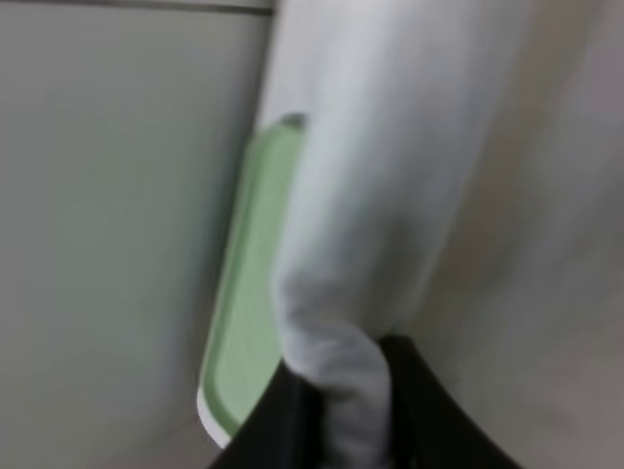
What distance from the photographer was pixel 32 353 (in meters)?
0.484

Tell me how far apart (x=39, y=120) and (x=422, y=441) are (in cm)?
36.1

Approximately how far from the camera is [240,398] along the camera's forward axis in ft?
1.690

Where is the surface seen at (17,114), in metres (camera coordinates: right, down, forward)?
(-0.170, -0.069, 0.374)

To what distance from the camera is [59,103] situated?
39.0 centimetres

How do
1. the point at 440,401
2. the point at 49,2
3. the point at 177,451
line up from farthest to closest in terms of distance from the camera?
the point at 177,451, the point at 49,2, the point at 440,401

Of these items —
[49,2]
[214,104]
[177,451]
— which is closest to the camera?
[49,2]

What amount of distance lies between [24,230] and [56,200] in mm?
28

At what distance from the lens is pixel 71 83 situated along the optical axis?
0.388 meters

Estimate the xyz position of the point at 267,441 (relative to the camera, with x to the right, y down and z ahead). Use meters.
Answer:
(-0.006, 0.028, 0.088)

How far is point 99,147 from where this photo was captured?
428 mm

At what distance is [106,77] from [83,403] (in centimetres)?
29.7

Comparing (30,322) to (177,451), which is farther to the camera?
(177,451)

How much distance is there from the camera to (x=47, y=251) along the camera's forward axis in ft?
1.456

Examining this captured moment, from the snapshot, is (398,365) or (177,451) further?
(177,451)

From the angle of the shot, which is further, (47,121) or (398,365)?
(47,121)

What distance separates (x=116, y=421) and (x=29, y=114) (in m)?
0.334

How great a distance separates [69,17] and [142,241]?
18.8 cm

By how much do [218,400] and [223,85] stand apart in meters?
0.257

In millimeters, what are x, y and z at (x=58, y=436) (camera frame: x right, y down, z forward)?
(-219, 174, 558)

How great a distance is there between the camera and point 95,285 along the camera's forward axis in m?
0.494

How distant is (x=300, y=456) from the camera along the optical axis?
8.4cm

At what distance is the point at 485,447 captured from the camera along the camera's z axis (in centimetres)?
8.5
